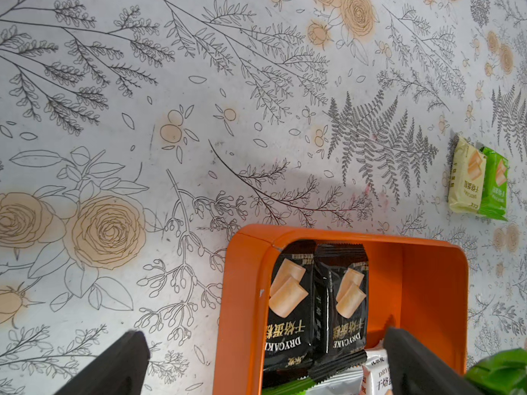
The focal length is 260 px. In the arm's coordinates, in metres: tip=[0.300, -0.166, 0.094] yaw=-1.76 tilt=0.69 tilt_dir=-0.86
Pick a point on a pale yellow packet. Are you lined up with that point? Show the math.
Pale yellow packet: pixel (466, 177)
Spot straight below the gripper: (200, 282)
Error right in the image ≈ 0.297 m
Error up in the image ≈ 0.077 m
Image right, in the arm's axes = (cos(yaw), sin(yaw)) = (cos(-1.76), sin(-1.76)) = (-0.188, -0.982)
Image up, in the arm's axes = (-sin(yaw), cos(yaw)) = (0.982, -0.188)
Move = error right · image right + error up · image up = 0.297 · (-0.188, -0.982) + 0.077 · (0.982, -0.188) = (0.020, -0.306) m
Target = tip + move = (0.300, -0.166) + (0.020, -0.306) = (0.320, -0.472) m
Distance to move = √(0.020² + (-0.306)²) = 0.307 m
Lined up (within 0.02 m)? 0.307 ≥ 0.02, so no
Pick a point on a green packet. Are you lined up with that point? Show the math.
Green packet: pixel (493, 183)
Spot straight below the gripper: (200, 282)
Error right in the image ≈ 0.353 m
Error up in the image ≈ 0.074 m
Image right, in the arm's axes = (cos(yaw), sin(yaw)) = (cos(-1.76), sin(-1.76)) = (-0.188, -0.982)
Image up, in the arm's axes = (-sin(yaw), cos(yaw)) = (0.982, -0.188)
Move = error right · image right + error up · image up = 0.353 · (-0.188, -0.982) + 0.074 · (0.982, -0.188) = (0.006, -0.361) m
Target = tip + move = (0.300, -0.166) + (0.006, -0.361) = (0.306, -0.527) m
Distance to move = √(0.006² + (-0.361)²) = 0.361 m
Lined up (within 0.02 m)? 0.361 ≥ 0.02, so no
